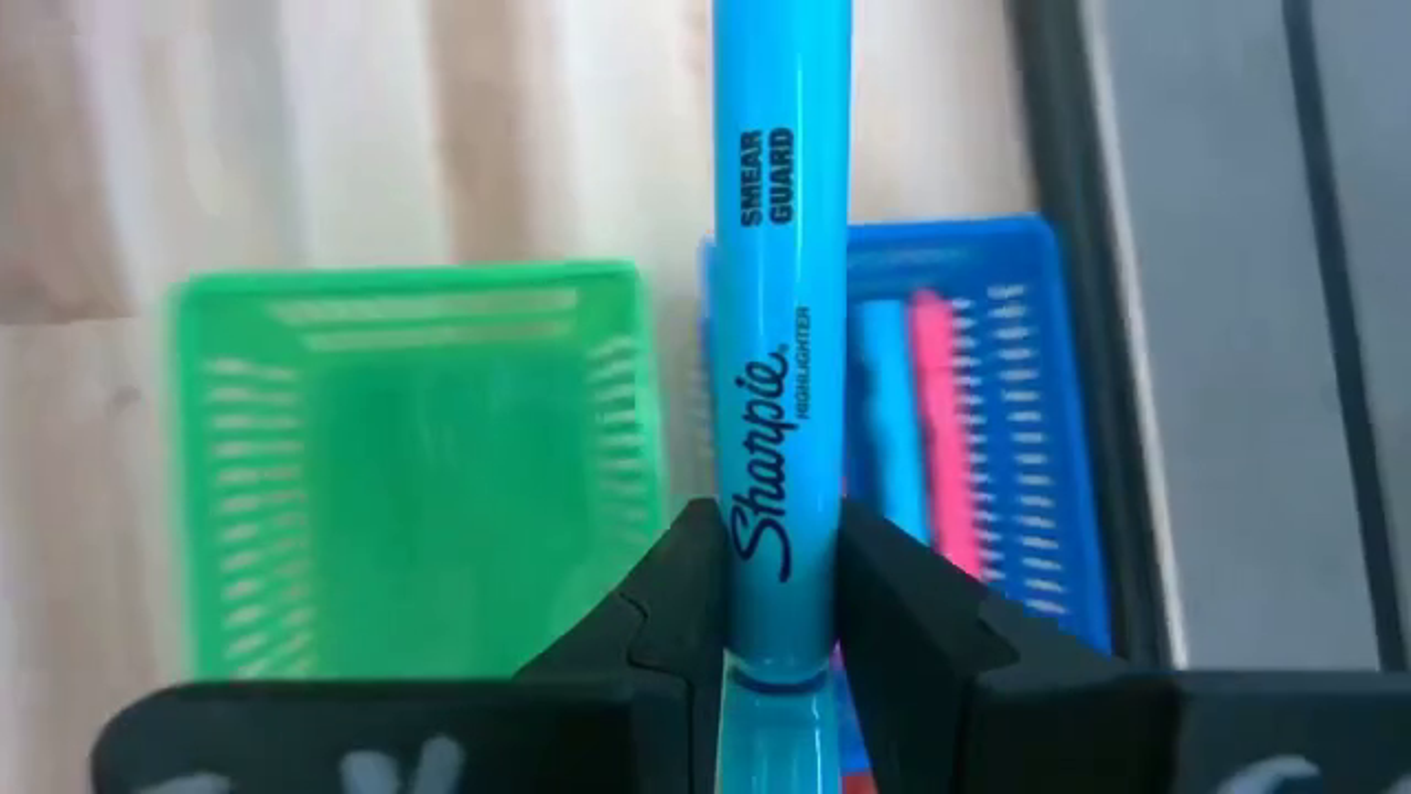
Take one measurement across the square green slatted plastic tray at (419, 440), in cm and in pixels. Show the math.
Physical span ≈ 11.7 cm
Edge pixels: (177, 480), (660, 465)
Span in pixels = sqrt((660 - 177)^2 + (480 - 465)^2) = 483 px
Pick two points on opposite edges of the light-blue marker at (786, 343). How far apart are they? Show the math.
Physical span ≈ 1.7 cm
Edge pixels: (712, 342), (844, 344)
Span in pixels = sqrt((844 - 712)^2 + (344 - 342)^2) = 132 px
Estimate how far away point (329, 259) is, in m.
0.23
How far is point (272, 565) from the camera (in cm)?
20.4
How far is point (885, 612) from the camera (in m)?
0.08
